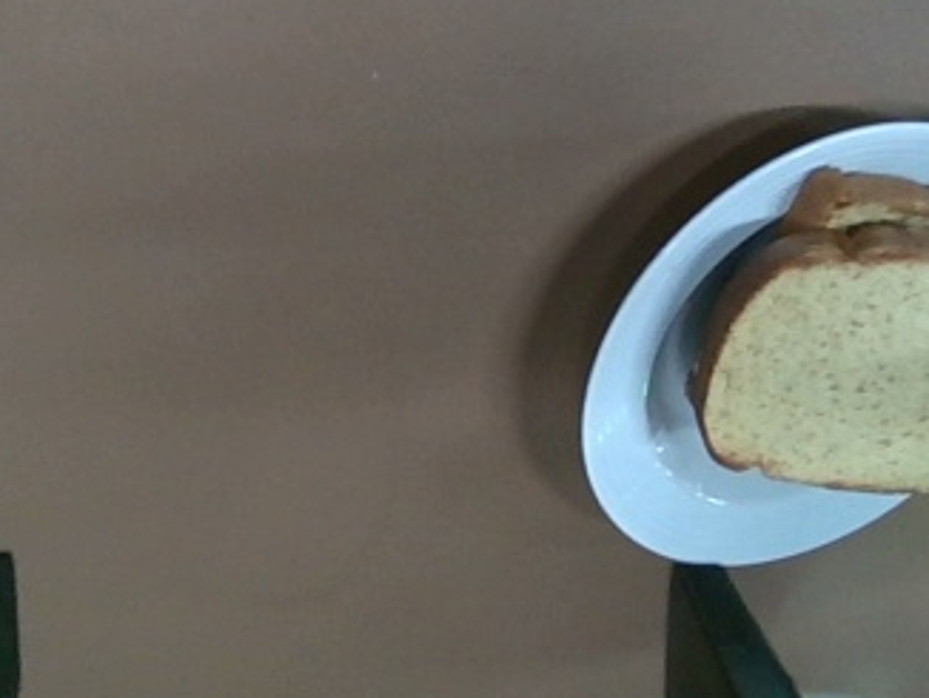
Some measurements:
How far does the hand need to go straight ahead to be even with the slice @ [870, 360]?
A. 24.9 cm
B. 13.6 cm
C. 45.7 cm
A. 24.9 cm

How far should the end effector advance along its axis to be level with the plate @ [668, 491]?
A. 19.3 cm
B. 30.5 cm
B. 30.5 cm

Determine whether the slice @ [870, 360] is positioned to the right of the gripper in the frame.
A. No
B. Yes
B. Yes

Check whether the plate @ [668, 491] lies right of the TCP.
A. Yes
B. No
A. Yes

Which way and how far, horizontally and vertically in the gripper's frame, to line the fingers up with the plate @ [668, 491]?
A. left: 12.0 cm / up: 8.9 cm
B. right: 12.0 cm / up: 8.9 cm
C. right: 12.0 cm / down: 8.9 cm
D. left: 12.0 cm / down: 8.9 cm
C. right: 12.0 cm / down: 8.9 cm

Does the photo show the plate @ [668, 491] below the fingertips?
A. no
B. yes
A. no

